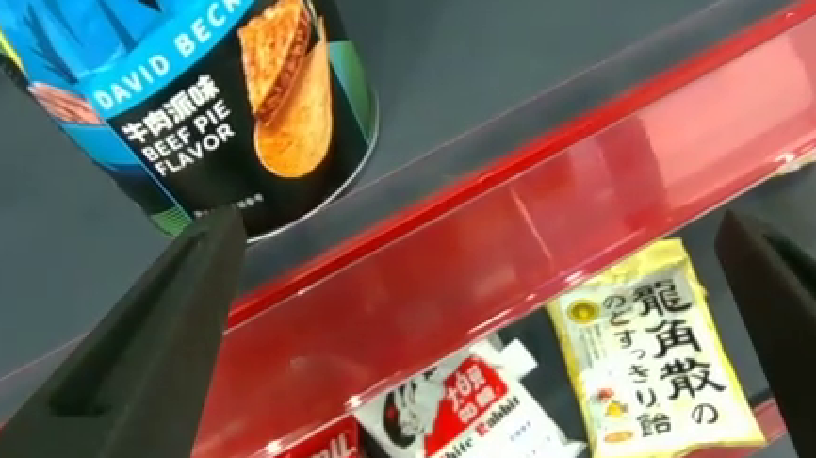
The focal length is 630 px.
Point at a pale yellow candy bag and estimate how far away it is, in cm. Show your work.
Position in the image: (658, 389)
Endpoints: (571, 378), (719, 340)
Span in the image = √((719 - 571)² + (378 - 340)²) = 153 px
Real span ≈ 12.5 cm
Distance = focal length × real span / span in the image = 630 × 12.5 / 153 = 51.5 cm
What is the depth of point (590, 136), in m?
0.148
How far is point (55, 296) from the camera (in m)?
0.150
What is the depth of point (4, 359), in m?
0.142
